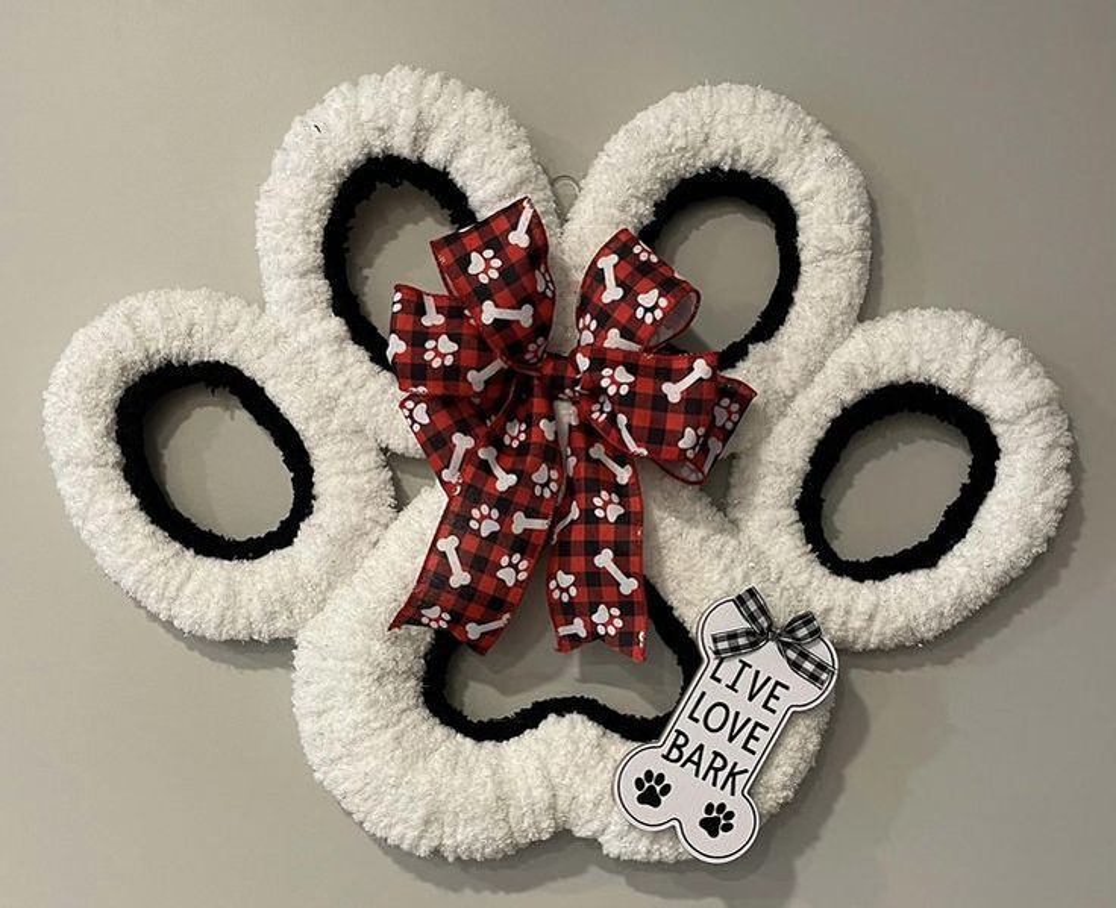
Could you tell me how long the black and white gingham bow at [781, 637] is in the real world? In centimeters, please. about 6.3 centimetres
From this photo, how wide is the paw print wreath at [370, 417]? In centimeters, please. about 54.5 centimetres
distance the black and white gingham bow at [781, 637] and the ribbon tail at [489, 532]
In centimeters, please. about 16.7 centimetres
